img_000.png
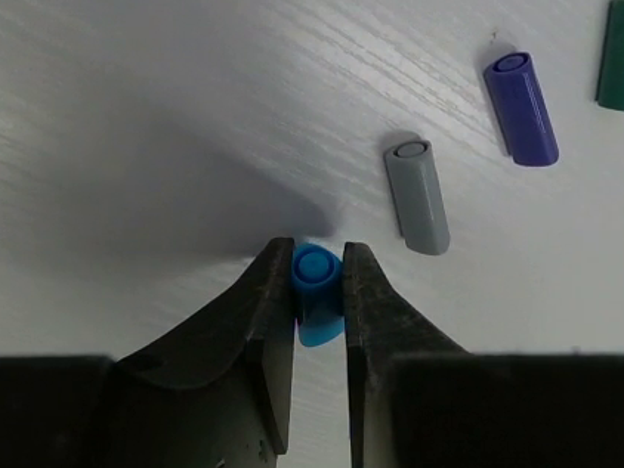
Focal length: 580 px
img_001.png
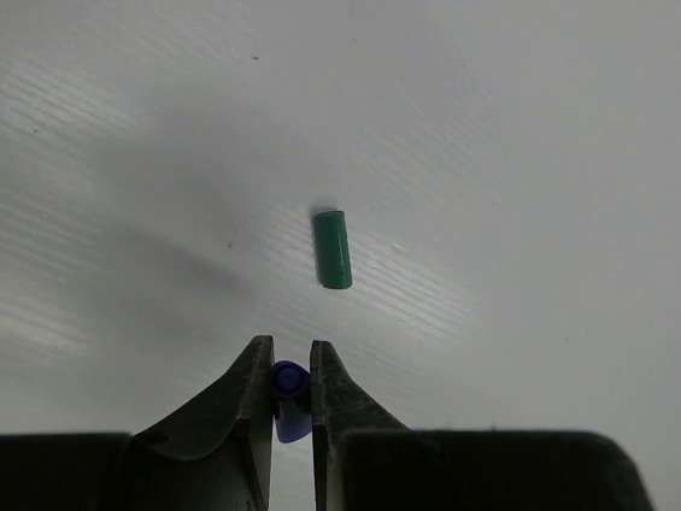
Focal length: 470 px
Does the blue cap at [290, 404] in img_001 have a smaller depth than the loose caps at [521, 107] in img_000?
yes
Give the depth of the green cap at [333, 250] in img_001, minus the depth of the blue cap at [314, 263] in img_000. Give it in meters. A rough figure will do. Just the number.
0.05
